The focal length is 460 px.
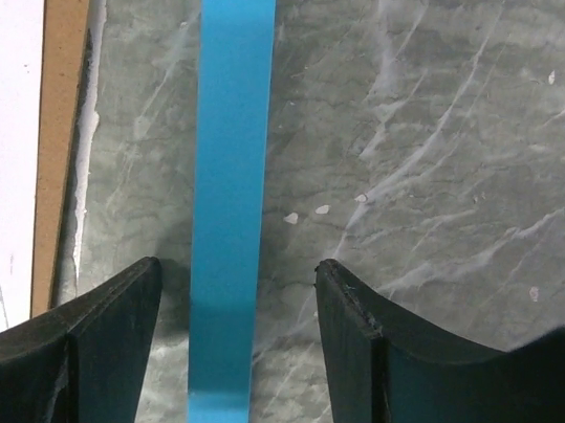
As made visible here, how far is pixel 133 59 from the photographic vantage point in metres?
0.14

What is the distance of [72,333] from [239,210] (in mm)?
59

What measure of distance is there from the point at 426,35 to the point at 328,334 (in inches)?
3.88

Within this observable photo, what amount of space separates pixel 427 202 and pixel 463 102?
3.5cm

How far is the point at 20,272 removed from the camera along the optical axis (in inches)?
5.59

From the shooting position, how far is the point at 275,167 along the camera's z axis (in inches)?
5.88

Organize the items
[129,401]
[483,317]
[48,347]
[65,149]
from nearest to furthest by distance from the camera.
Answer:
1. [48,347]
2. [129,401]
3. [65,149]
4. [483,317]

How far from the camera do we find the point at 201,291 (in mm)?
133

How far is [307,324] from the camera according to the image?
161 mm

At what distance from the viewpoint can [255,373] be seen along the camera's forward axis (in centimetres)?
16.2

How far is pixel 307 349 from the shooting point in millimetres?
163

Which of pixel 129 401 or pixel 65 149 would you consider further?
pixel 65 149

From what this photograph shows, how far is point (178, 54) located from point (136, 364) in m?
0.09

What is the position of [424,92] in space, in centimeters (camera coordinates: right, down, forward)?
(4.6, -3.9, 15.1)

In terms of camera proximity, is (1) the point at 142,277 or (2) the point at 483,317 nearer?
(1) the point at 142,277

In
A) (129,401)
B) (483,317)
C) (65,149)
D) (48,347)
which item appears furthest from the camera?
(483,317)

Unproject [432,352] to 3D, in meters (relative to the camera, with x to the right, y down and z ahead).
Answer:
(0.023, 0.022, 0.073)

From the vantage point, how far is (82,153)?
0.14 m

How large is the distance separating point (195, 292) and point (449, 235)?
89 mm

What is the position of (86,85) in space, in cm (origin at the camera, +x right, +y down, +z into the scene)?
(-6.1, -3.9, 13.8)

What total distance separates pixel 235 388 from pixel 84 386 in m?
0.07

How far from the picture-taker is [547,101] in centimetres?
15.6
